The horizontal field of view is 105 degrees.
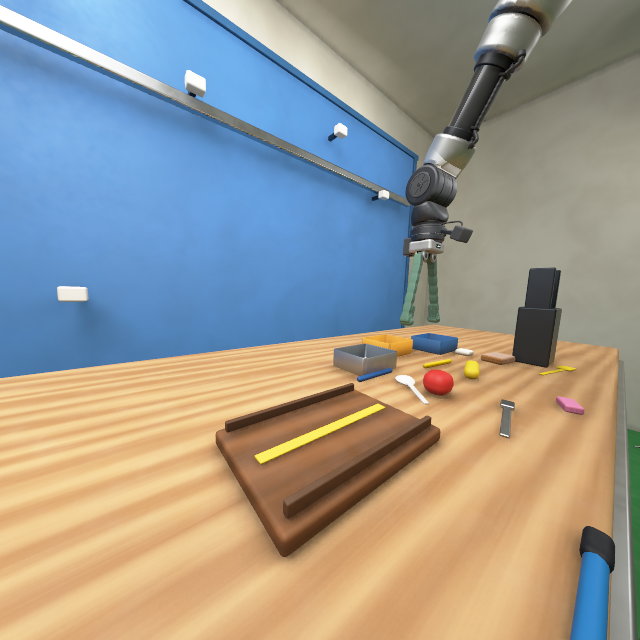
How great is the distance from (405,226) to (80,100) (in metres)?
2.096

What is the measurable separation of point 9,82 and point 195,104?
544 mm

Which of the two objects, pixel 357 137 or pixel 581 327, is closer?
pixel 357 137

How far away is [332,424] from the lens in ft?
1.109

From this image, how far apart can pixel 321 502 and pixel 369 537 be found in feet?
0.157

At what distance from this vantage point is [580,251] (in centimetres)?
203.8

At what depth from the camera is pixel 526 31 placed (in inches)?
13.45

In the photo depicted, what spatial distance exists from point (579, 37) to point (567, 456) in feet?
9.643

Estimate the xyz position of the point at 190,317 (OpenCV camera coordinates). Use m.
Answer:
(-0.626, -0.012, 1.168)

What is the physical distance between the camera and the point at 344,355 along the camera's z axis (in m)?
0.637

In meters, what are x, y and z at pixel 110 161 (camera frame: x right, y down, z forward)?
(-0.808, -0.612, 0.932)

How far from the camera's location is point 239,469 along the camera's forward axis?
0.255 metres

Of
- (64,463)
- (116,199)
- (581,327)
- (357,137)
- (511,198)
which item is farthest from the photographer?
(511,198)

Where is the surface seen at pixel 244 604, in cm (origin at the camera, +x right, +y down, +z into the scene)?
(-5.0, 18.9, 16.0)

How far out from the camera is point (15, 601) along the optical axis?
0.519 ft

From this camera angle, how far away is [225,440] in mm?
300

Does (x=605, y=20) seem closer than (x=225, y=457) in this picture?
No

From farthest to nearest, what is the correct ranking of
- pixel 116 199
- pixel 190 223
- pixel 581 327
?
1. pixel 581 327
2. pixel 190 223
3. pixel 116 199

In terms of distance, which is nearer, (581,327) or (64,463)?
(64,463)

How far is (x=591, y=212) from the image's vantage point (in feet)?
6.497

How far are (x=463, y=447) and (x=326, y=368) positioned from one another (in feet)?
1.222

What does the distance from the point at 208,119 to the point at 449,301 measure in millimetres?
2807

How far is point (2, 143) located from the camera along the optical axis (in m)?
0.772
